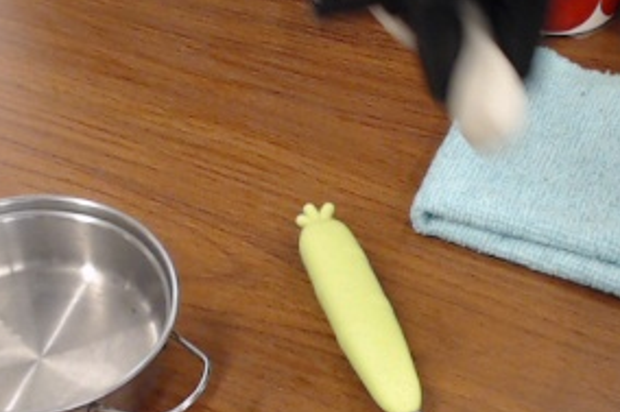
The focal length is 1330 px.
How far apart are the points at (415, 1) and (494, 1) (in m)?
0.045
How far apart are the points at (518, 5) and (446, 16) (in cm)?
2.2
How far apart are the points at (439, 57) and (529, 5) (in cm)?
3.1
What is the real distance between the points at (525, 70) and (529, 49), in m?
0.009
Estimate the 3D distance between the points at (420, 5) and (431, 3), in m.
0.003
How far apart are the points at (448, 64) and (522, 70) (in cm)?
2.5
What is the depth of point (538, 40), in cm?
41.2
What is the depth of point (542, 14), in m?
0.405
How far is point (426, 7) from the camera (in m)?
0.398
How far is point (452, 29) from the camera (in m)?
0.405
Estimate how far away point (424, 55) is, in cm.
41.1
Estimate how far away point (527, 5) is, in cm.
40.1
